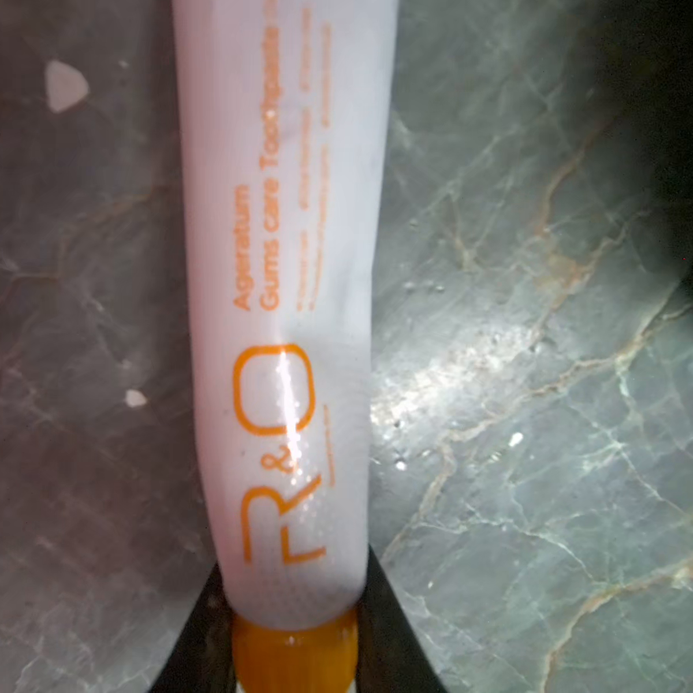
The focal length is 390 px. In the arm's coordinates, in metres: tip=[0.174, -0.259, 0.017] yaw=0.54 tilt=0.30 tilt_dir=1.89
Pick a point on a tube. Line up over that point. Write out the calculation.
Tube: at (284, 66)
Spot straight below the gripper: (295, 563)
Error right in the picture: about -0.003 m
Error up in the picture: about 0.096 m
Picture right, in the arm's axes = (cos(yaw), sin(yaw)) = (cos(0.54), sin(0.54)) = (0.858, 0.514)
Picture up, in the arm's axes = (-sin(yaw), cos(yaw)) = (-0.514, 0.858)
Move = error right * picture right + error up * picture up = -0.003 * (0.858, 0.514) + 0.096 * (-0.514, 0.858) = (-0.052, 0.081) m
Goal = tip + move = (0.174, -0.259) + (-0.052, 0.081) = (0.122, -0.178) m
Length of the move = sqrt((-0.052)^2 + 0.081^2) = 0.096 m
Already lined up (within 0.02 m)? 0.096 >= 0.02, so no
